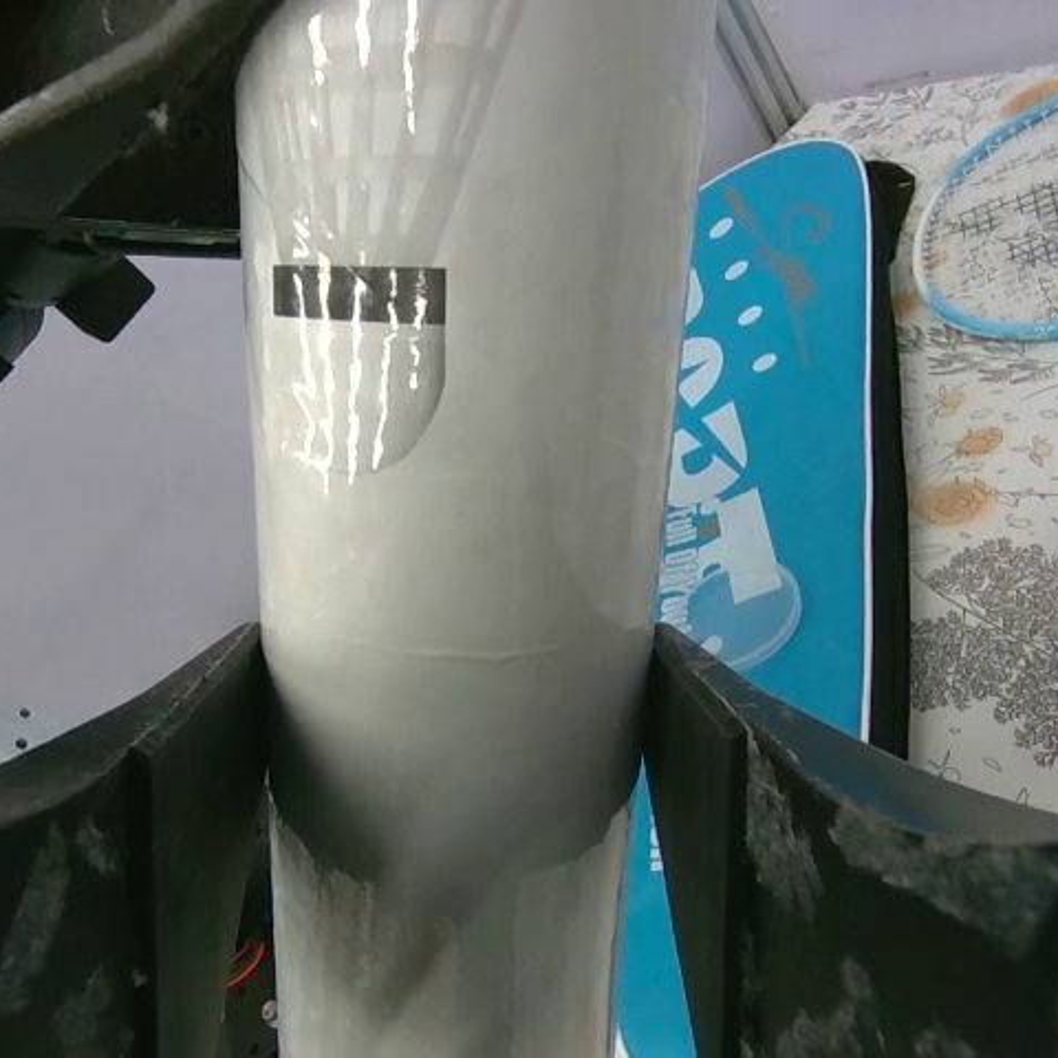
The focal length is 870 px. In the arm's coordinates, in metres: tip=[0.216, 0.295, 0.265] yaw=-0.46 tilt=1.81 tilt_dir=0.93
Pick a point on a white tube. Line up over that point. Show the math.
White tube: at (468, 170)
Spot straight below the gripper: below the picture
Gap right in the picture ≈ 0.052 m
Gap up in the picture ≈ -0.017 m (measured parallel to the ground, though from here the point appears above the landing spot)
Picture right, in the arm's axes = (cos(yaw), sin(yaw)) = (cos(-0.46), sin(-0.46)) = (0.896, -0.444)
Picture up, in the arm's axes = (-sin(yaw), cos(yaw)) = (0.444, 0.896)
Move = gap right · picture right + gap up · picture up = 0.052 · (0.896, -0.444) + (-0.017) · (0.444, 0.896) = (0.039, -0.038) m
New position = tip + move = (0.216, 0.295) + (0.039, -0.038) = (0.255, 0.257) m
Length of the move = √(0.039² + (-0.038)²) = 0.054 m
Lined up before moving (within 0.02 m)? 0.054 ≥ 0.02, so no
